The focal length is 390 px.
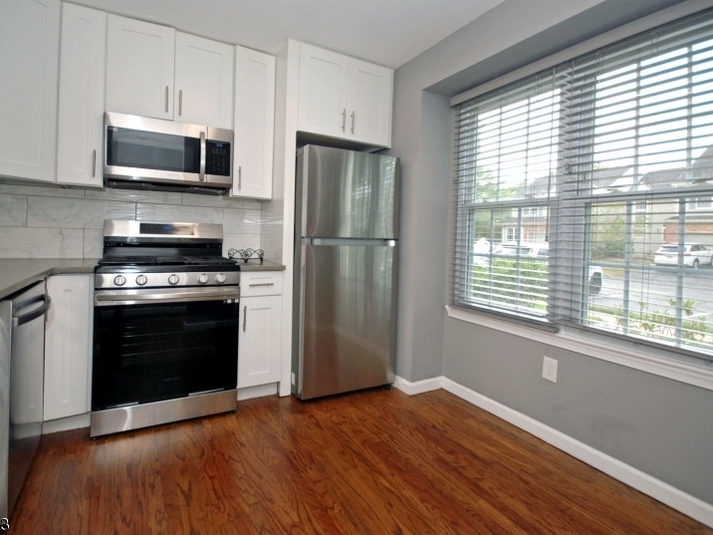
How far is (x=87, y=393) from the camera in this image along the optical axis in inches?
81.5

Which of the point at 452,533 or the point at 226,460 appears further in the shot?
the point at 226,460

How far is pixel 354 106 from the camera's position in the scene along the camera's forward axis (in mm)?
2841

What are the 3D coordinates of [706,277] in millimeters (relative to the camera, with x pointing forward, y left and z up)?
(1673, -1445, -41)

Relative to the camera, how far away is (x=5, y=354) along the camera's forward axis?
4.24ft

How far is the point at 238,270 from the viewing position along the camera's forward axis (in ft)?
7.81

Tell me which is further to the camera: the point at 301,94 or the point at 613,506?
the point at 301,94

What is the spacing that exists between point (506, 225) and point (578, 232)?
48 cm

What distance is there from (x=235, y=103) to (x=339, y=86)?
28.8 inches

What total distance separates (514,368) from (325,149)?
182cm

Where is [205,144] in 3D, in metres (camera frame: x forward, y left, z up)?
(2.47, 0.98, 0.79)

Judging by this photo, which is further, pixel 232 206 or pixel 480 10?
pixel 232 206

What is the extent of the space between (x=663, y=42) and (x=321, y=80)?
1.87m

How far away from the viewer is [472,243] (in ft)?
9.21

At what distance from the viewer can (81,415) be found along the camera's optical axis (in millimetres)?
2135

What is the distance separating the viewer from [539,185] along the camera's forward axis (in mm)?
2331

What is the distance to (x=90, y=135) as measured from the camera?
221 centimetres

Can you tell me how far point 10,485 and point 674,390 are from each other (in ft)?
8.73

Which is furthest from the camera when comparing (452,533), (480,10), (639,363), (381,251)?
(381,251)

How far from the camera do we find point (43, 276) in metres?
1.77

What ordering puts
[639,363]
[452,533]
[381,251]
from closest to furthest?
[452,533], [639,363], [381,251]

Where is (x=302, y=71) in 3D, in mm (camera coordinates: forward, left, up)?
(2609, 370, 1323)

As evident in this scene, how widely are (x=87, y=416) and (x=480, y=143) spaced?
2.97m
